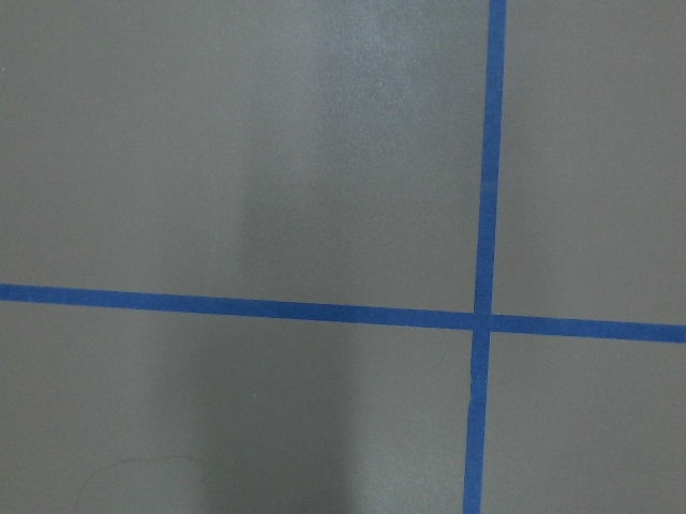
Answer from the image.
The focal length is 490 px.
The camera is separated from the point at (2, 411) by 0.298 m.
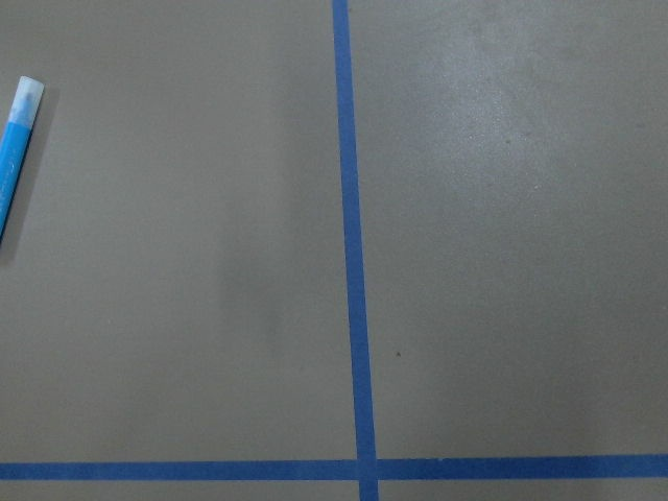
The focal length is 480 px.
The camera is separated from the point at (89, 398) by 0.298 m.
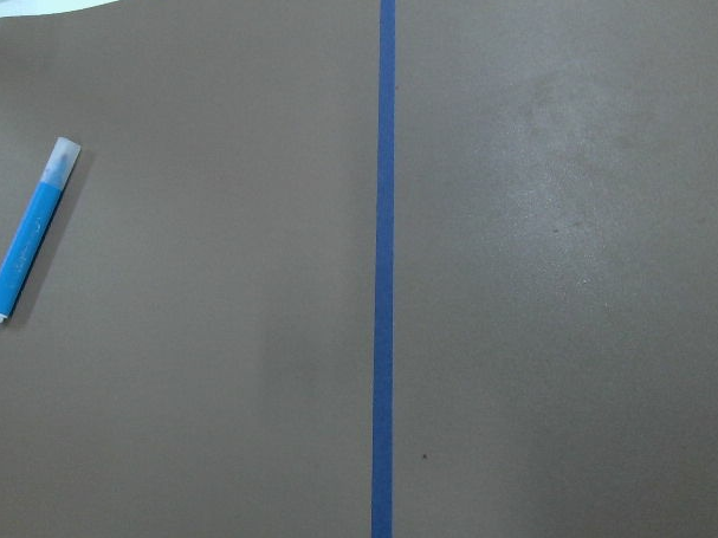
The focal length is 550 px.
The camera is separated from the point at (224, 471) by 0.287 m.
